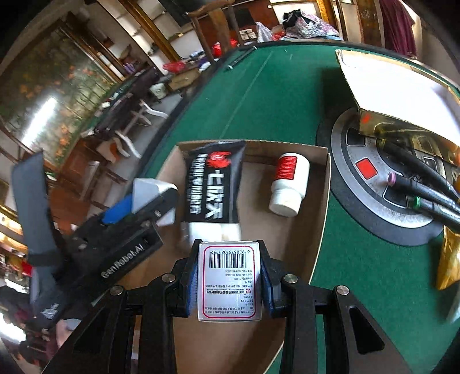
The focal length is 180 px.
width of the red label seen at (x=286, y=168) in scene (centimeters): 2
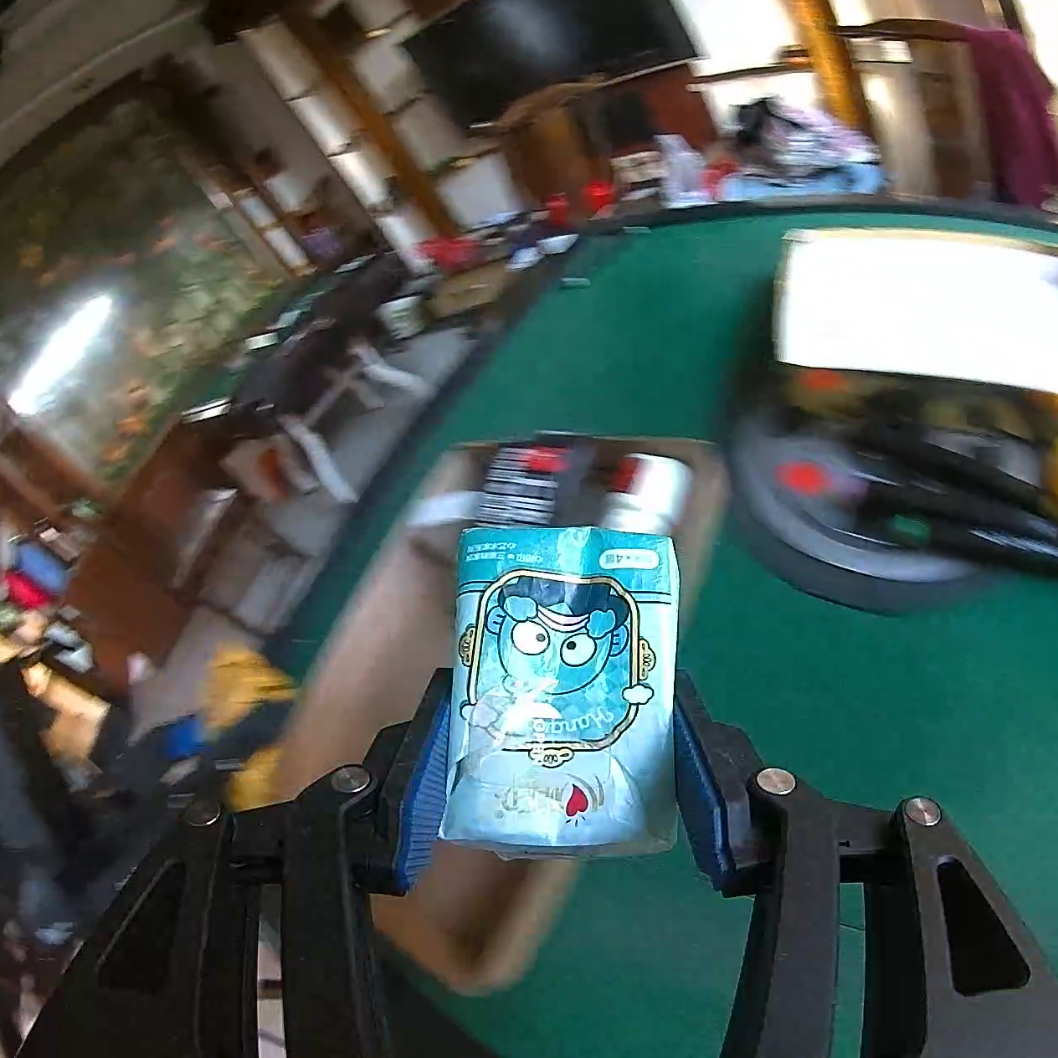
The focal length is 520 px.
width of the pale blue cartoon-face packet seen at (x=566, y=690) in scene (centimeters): 5
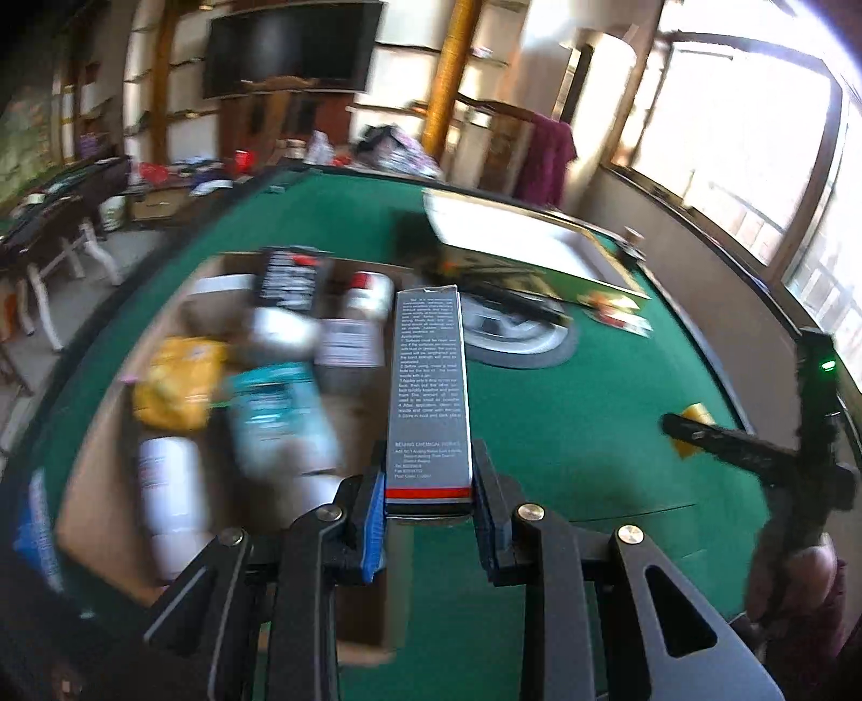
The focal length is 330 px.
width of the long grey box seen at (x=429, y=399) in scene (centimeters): 3
